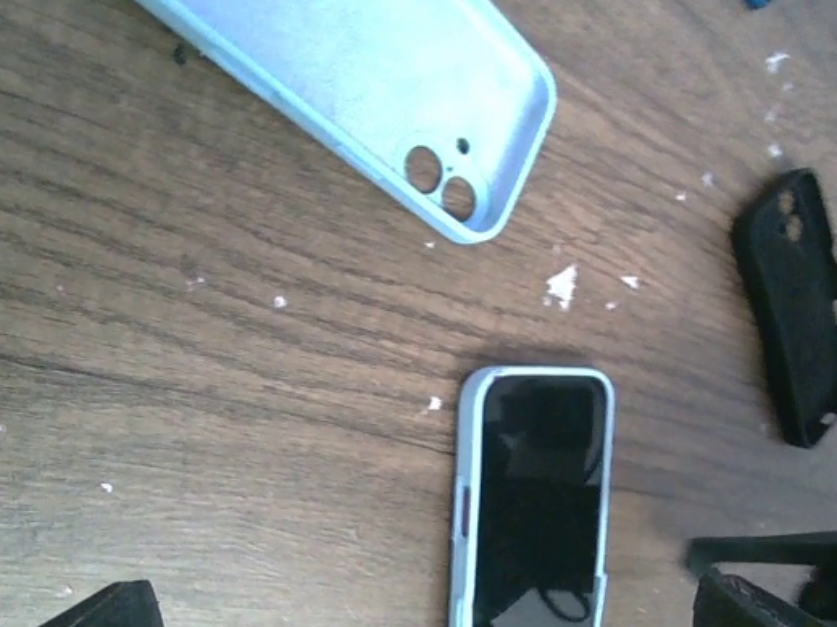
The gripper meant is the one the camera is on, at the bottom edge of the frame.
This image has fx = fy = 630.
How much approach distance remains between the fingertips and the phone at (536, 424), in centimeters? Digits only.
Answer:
14
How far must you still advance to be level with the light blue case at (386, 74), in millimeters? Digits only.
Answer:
159
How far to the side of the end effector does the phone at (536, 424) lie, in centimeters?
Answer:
right 4
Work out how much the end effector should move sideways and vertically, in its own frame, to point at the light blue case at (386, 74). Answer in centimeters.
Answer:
left 1 and up 8
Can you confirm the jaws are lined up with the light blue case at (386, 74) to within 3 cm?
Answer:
No.
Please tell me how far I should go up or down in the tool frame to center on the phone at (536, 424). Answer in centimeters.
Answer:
down 4
